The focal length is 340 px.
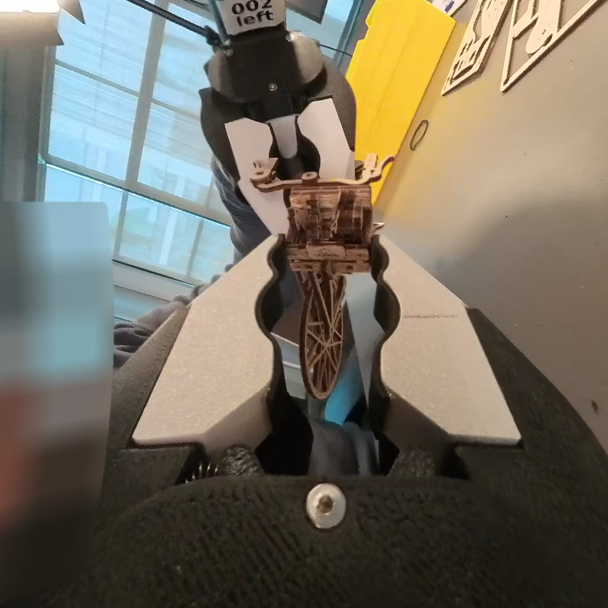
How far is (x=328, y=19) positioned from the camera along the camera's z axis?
2278mm

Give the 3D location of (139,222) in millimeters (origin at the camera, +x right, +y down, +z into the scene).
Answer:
(-1479, -770, 3170)

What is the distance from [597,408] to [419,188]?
287 millimetres

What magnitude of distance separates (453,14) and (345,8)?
253.3 cm

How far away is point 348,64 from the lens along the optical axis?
241.2 cm

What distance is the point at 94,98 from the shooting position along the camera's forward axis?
8.720 ft

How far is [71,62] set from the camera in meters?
2.53

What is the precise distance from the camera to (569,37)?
184 millimetres

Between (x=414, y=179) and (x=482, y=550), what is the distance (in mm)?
393

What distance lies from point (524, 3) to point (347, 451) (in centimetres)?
44.2

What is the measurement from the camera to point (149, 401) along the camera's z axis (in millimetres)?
75

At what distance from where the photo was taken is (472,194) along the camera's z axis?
0.24m

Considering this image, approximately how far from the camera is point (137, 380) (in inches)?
3.11

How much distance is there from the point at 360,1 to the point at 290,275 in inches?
112.61

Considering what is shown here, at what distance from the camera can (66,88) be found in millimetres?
2625

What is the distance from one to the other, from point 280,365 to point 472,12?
1.617 ft

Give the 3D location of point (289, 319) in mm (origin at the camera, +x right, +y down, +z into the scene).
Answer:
(-54, 51, 1459)

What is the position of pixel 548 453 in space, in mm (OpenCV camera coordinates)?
(43, 26, 60)
